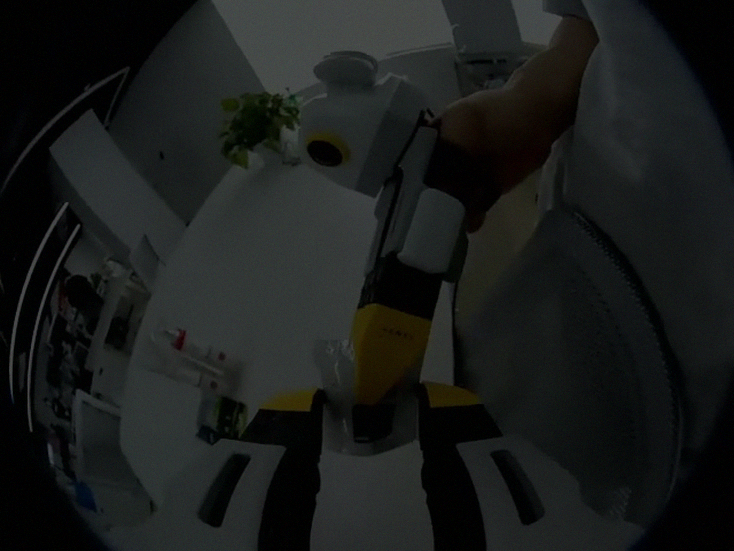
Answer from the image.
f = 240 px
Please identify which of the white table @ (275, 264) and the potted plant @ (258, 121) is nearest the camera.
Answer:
white table
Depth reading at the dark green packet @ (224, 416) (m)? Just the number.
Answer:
0.328
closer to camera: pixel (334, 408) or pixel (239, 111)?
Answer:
pixel (334, 408)
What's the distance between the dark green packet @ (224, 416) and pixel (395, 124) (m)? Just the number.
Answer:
0.487
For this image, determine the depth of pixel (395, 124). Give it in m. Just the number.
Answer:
0.103
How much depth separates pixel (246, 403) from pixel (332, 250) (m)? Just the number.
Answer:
0.127
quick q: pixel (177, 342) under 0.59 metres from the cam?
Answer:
yes
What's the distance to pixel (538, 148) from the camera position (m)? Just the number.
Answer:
0.106
